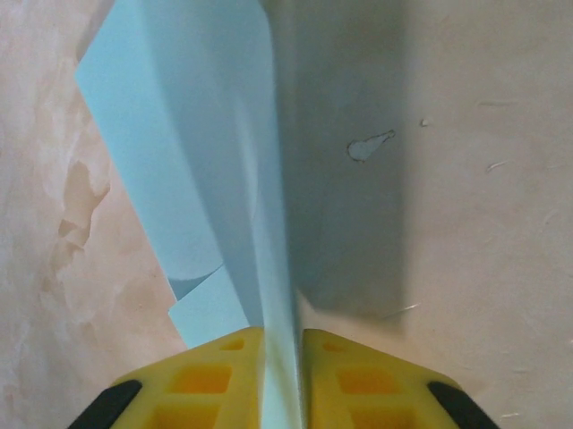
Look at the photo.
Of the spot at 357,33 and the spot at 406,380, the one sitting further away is the spot at 357,33.
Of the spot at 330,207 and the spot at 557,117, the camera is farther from the spot at 330,207.
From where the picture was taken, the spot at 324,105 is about 93 millimetres away.
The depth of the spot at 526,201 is 72 millimetres.
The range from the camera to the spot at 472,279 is 79 millimetres.
